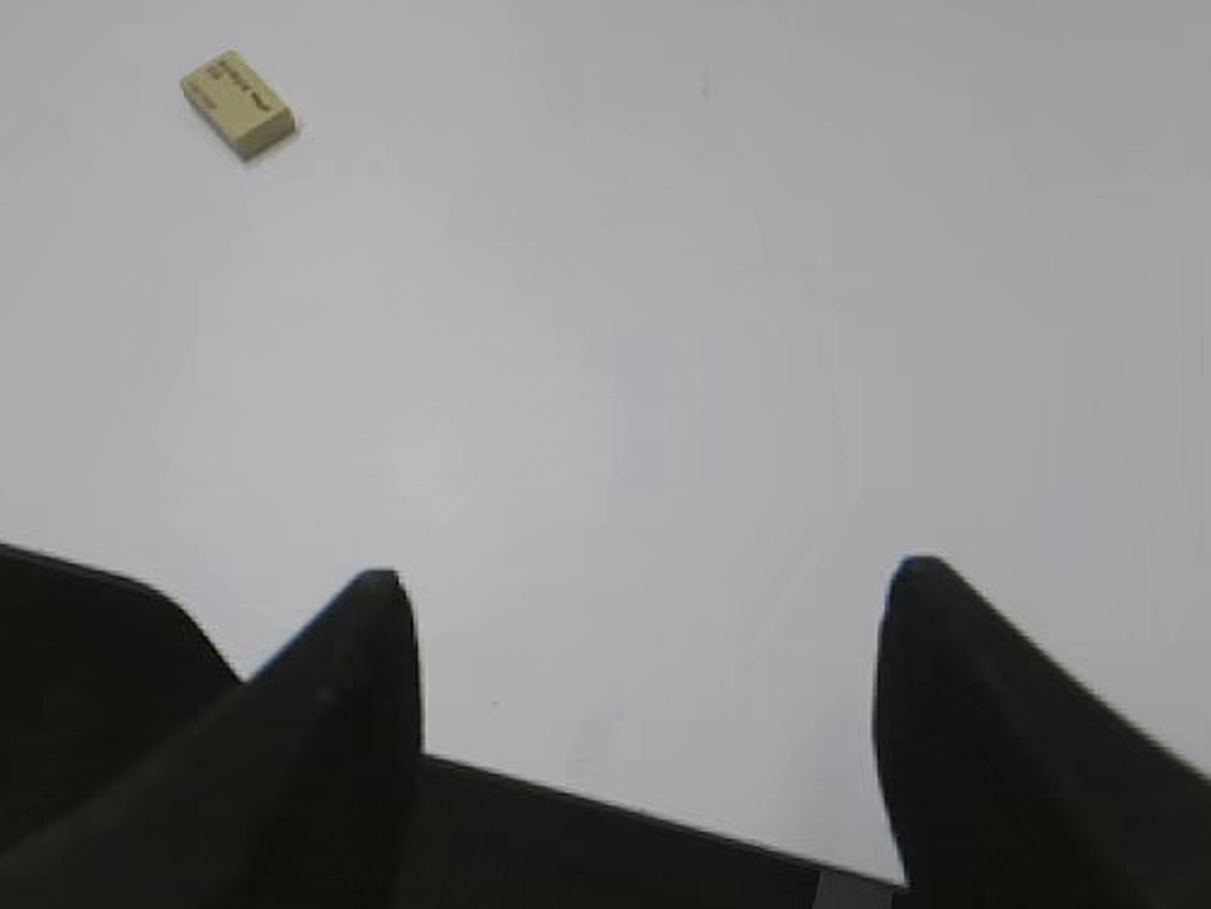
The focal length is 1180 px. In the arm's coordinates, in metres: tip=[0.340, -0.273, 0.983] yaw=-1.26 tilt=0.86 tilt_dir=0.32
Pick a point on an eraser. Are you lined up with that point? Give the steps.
Eraser: at (230, 93)
Where the gripper would land if lowered vertically: (652, 843)
Error right in the image ≈ -0.131 m
Error up in the image ≈ 0.226 m
Image right, in the arm's axes = (cos(yaw), sin(yaw)) = (cos(-1.26), sin(-1.26)) = (0.306, -0.952)
Image up, in the arm's axes = (-sin(yaw), cos(yaw)) = (0.952, 0.306)
Move = error right × image right + error up × image up = -0.131 × (0.306, -0.952) + 0.226 × (0.952, 0.306) = (0.175, 0.194) m
Target = tip + move = (0.340, -0.273) + (0.175, 0.194) = (0.515, -0.079) m
Length of the move = √(0.175² + 0.194²) = 0.261 m
Lined up (within 0.02 m)? 0.261 ≥ 0.02, so no
